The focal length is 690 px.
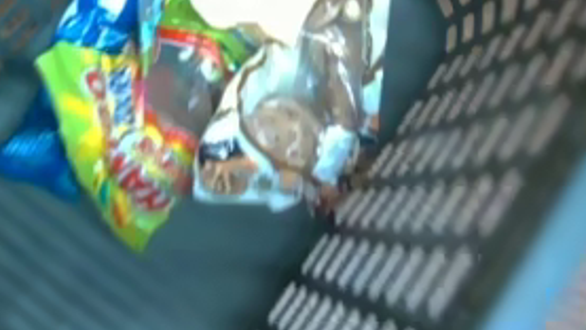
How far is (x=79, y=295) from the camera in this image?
43.3 centimetres

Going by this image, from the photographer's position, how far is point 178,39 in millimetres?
405

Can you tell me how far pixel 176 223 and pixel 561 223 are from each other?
10.70 inches

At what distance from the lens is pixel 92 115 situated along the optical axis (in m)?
0.394

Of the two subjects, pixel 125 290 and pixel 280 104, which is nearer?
pixel 280 104

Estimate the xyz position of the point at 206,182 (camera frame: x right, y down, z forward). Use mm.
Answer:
(-51, 10, 399)

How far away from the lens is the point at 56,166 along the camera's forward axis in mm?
420

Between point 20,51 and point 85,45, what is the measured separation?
0.048 m

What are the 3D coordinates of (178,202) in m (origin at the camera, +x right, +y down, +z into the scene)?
(-0.076, 0.024, 0.449)

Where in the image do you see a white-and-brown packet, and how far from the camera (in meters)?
[293, 30], 0.410 meters

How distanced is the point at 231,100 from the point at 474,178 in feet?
0.507

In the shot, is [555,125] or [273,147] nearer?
[555,125]

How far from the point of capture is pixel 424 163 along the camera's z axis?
1.227 ft

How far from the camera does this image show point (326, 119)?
42.1cm

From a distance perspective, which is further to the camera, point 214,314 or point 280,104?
point 214,314

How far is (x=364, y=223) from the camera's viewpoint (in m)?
0.394

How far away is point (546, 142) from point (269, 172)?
177 mm

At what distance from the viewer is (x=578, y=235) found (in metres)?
0.231
